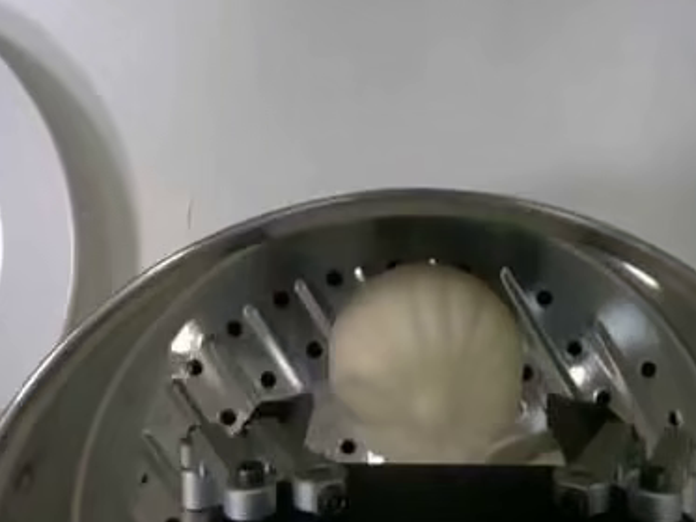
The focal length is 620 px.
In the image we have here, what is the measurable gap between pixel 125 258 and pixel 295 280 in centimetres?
19.4

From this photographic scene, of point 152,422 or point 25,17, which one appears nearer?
point 152,422

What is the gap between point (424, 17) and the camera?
1.268ft

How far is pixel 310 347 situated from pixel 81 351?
0.094 meters

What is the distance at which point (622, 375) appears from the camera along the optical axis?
0.249 m

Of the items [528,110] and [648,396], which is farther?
[528,110]

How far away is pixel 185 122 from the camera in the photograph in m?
0.395

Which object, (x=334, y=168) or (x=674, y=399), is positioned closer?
(x=674, y=399)

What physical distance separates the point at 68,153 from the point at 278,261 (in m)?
0.221

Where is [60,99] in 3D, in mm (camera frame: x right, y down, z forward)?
(-176, -99, 397)

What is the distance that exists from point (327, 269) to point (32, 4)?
282 millimetres

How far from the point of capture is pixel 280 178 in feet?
1.298

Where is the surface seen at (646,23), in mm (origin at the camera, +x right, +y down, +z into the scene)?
(193, -154, 383)

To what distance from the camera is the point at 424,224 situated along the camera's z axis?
9.60 inches

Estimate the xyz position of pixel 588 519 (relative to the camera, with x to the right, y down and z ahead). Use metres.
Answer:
(0.058, 0.062, 0.143)

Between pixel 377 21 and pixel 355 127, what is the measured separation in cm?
6.7

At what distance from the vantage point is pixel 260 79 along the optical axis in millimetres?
392

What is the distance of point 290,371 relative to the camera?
0.837ft

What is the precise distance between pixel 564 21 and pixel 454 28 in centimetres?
7.1

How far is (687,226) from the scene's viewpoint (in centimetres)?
38.8

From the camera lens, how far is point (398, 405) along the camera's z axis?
0.236 meters
